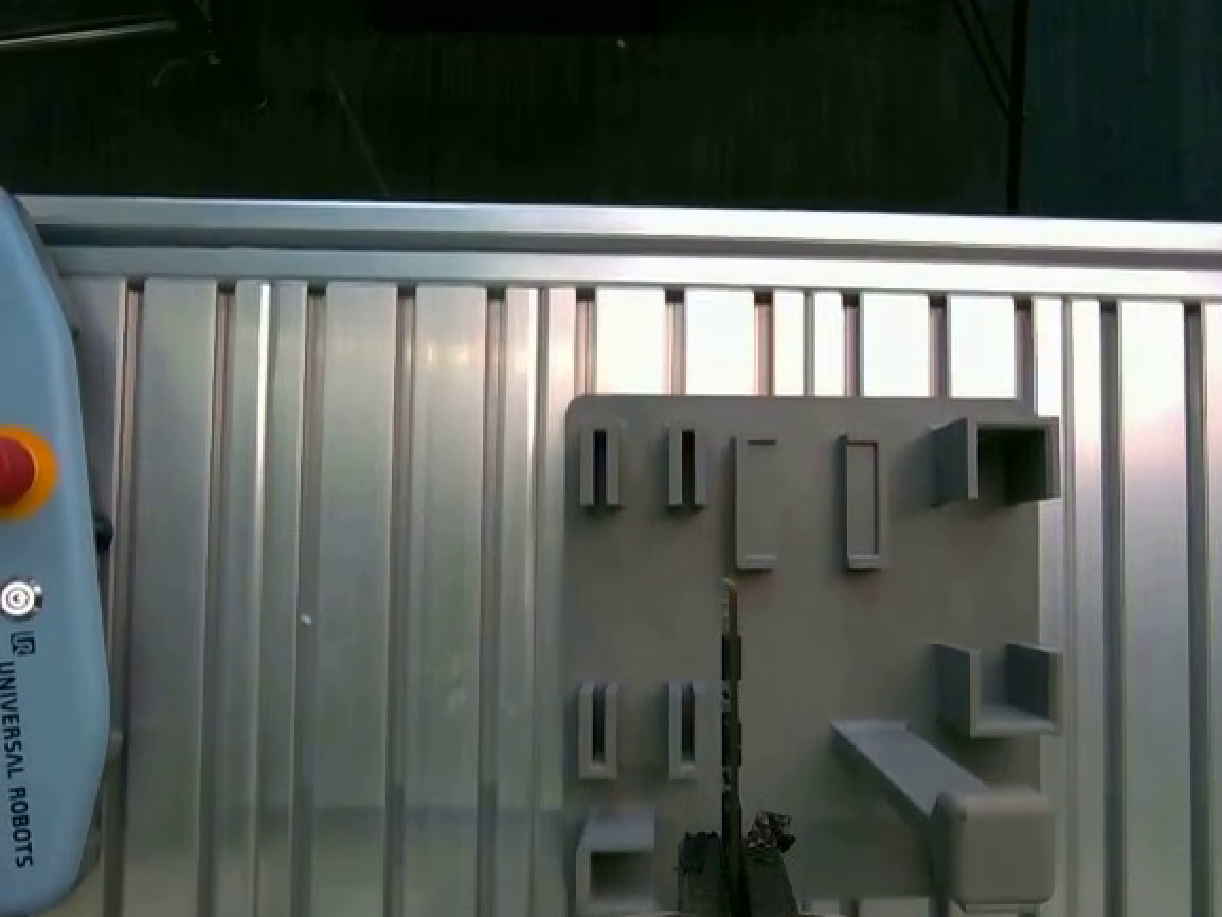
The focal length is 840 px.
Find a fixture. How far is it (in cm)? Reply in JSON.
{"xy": [850, 636], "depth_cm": 36.2}
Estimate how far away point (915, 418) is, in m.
0.367
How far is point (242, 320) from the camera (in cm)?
36.4
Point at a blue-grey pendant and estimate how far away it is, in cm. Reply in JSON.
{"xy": [43, 636], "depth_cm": 32.1}
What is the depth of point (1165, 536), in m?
0.376
